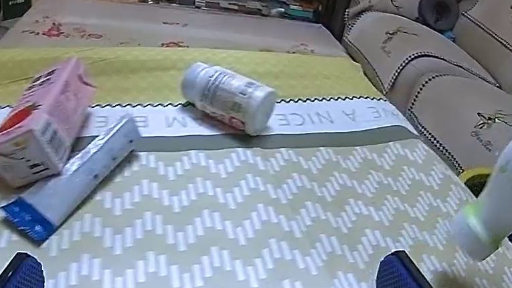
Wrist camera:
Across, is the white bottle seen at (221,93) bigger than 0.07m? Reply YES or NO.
NO
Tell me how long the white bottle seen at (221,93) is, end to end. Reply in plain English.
The object referred to as the white bottle seen at (221,93) is roughly 0.089m long.
